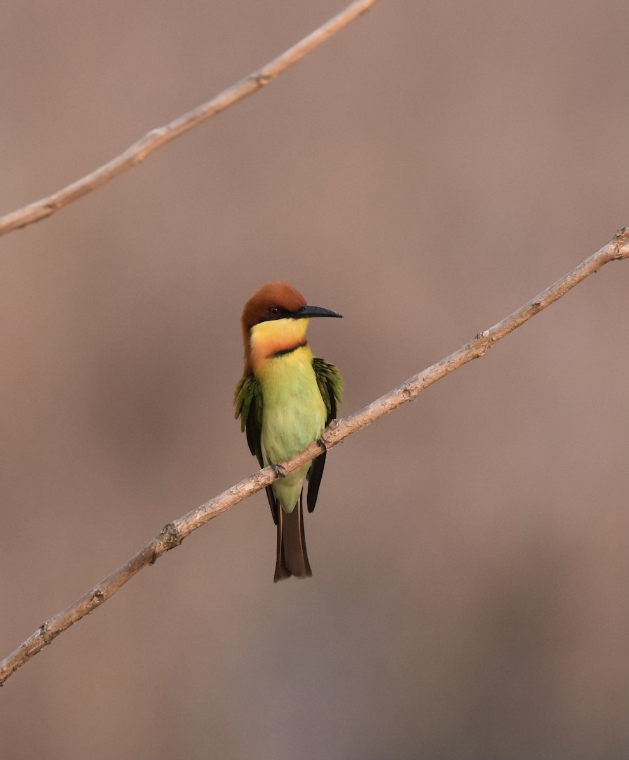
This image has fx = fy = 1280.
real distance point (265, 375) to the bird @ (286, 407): 2.3 cm
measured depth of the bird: 75.4 cm
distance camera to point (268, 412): 76.1 cm
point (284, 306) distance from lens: 73.4 cm
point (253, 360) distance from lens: 75.8 cm
